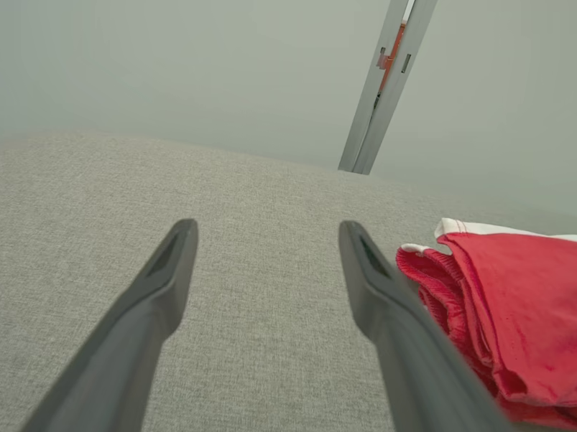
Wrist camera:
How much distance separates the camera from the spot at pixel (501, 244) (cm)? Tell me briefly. About 26.8cm from the camera.
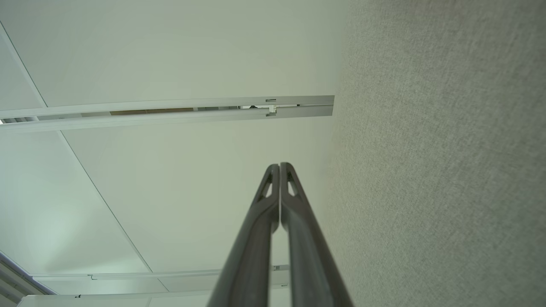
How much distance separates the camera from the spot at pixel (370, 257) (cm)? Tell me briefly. About 26.4cm from the camera.
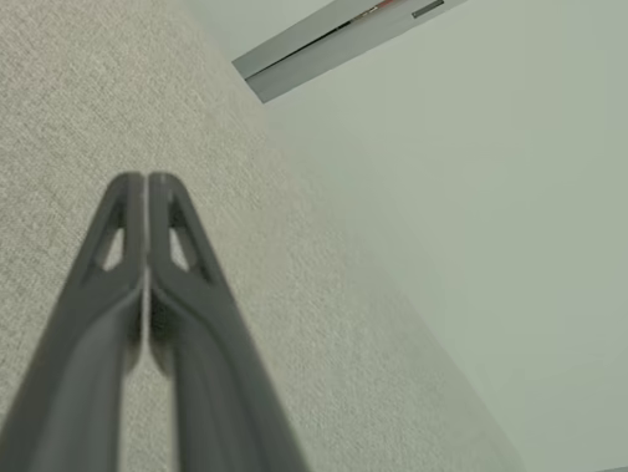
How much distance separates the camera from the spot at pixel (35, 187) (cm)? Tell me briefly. About 19.7cm from the camera.
